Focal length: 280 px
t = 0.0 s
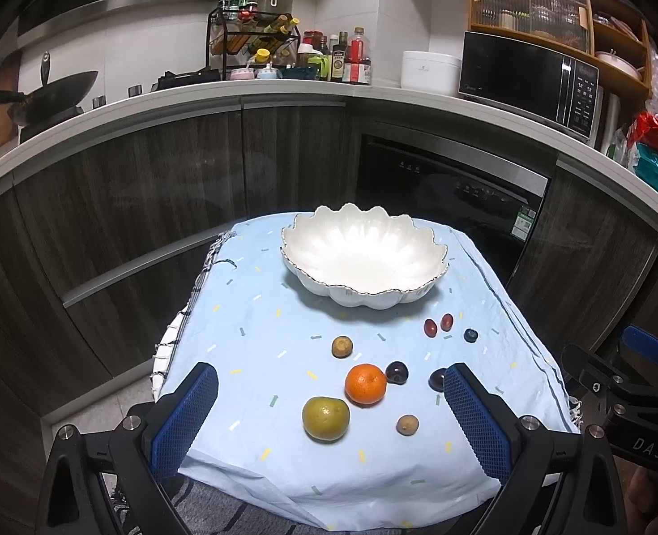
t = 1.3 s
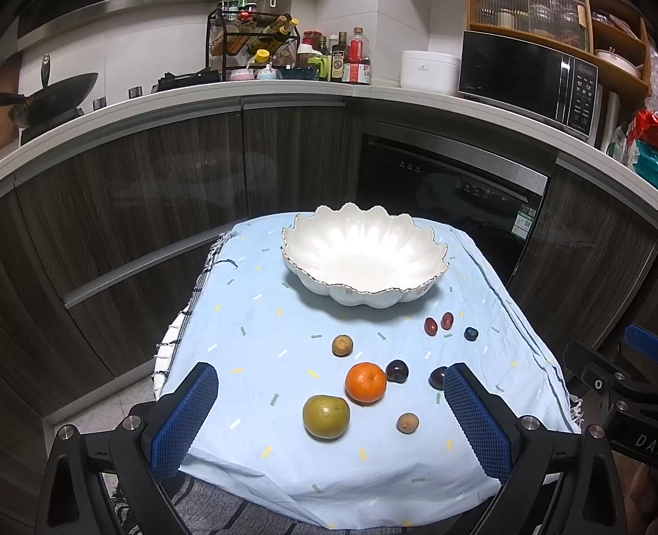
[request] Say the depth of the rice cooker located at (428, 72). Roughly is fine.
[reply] 29 inches
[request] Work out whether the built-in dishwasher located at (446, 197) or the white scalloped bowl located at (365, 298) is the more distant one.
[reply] the built-in dishwasher
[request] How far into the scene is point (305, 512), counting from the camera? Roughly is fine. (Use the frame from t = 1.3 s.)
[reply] 7 inches
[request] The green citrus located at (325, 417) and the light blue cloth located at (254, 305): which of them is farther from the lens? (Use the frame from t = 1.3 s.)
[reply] the light blue cloth
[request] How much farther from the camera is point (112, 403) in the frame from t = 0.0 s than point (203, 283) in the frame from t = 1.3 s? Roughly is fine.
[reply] 7 inches
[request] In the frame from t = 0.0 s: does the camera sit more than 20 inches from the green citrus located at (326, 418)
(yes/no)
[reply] no
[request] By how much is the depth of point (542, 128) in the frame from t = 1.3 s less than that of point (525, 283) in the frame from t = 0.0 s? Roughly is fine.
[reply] 7 inches
